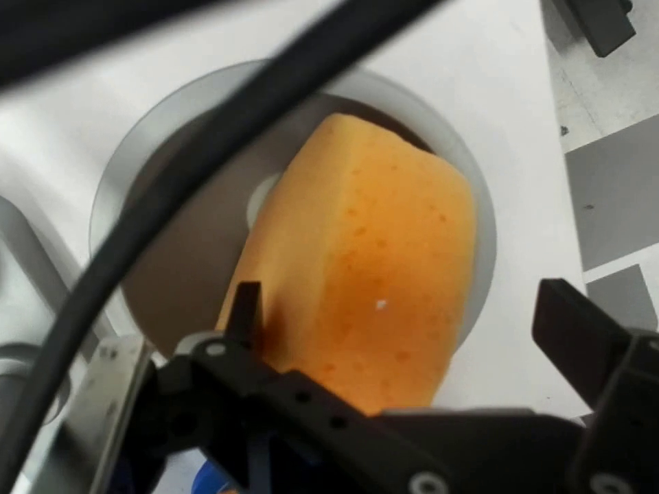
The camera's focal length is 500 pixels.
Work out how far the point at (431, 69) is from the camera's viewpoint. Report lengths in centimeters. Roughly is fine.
18 centimetres

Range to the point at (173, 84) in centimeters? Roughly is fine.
17 centimetres

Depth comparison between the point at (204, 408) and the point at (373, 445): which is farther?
the point at (204, 408)

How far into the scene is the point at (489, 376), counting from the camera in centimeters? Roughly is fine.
23 centimetres

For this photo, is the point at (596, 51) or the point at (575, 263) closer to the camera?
the point at (575, 263)

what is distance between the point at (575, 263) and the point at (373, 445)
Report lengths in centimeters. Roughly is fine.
17 centimetres

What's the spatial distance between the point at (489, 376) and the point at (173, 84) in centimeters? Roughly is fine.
18 centimetres

